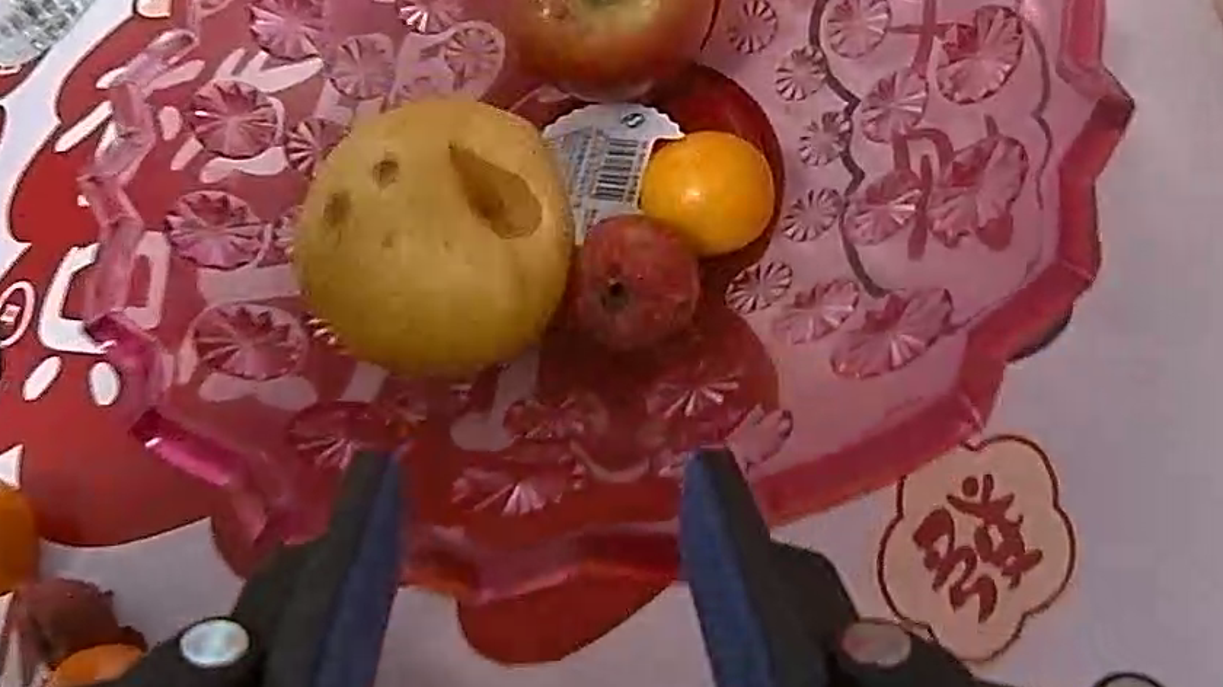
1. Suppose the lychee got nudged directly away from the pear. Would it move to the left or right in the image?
right
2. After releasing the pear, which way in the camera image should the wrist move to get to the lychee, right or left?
right
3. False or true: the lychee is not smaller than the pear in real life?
false
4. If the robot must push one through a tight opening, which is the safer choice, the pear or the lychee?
the lychee
